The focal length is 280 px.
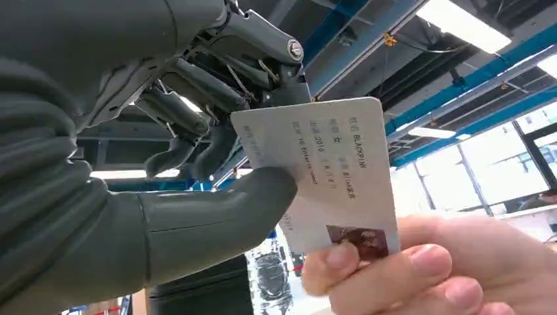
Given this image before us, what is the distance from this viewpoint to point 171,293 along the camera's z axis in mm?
490

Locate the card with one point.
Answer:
(322,170)
